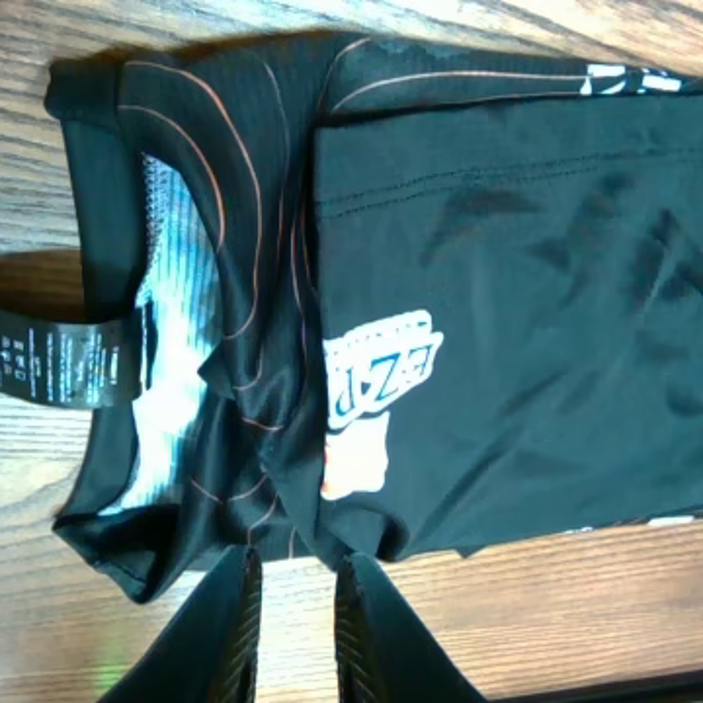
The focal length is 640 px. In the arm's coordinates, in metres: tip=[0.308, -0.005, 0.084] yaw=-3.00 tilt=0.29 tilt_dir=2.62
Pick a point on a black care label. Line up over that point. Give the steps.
Black care label: at (63, 364)
Spot straight below the gripper: (228, 308)
Error right in the picture ~ -0.042 m
Error up in the picture ~ -0.013 m
Picture right, in the arm's axes = (cos(yaw), sin(yaw)) = (cos(-3.00), sin(-3.00)) = (-0.990, -0.141)
Picture up, in the arm's axes = (-sin(yaw), cos(yaw)) = (0.141, -0.990)
Move = error right * picture right + error up * picture up = -0.042 * (-0.990, -0.141) + (-0.013) * (0.141, -0.990) = (0.040, 0.019) m
Goal = tip + move = (0.308, -0.005) + (0.040, 0.019) = (0.348, 0.014) m
Distance to move = sqrt(0.040**2 + 0.019**2) = 0.044 m
Lined up before the move (within 0.02 m)? 0.044 >= 0.02, so no
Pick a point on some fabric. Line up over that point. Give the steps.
Fabric: at (524, 360)
Spot straight below the gripper: (228, 308)
Error right in the picture ~ 0.093 m
Error up in the picture ~ -0.039 m
Picture right, in the arm's axes = (cos(yaw), sin(yaw)) = (cos(-3.00), sin(-3.00)) = (-0.990, -0.141)
Picture up, in the arm's axes = (-sin(yaw), cos(yaw)) = (0.141, -0.990)
Move = error right * picture right + error up * picture up = 0.093 * (-0.990, -0.141) + (-0.039) * (0.141, -0.990) = (-0.098, 0.025) m
Goal = tip + move = (0.308, -0.005) + (-0.098, 0.025) = (0.210, 0.020) m
Distance to move = sqrt((-0.098)**2 + 0.025**2) = 0.101 m
Lined up before the move (within 0.02 m)? 0.101 >= 0.02, so no
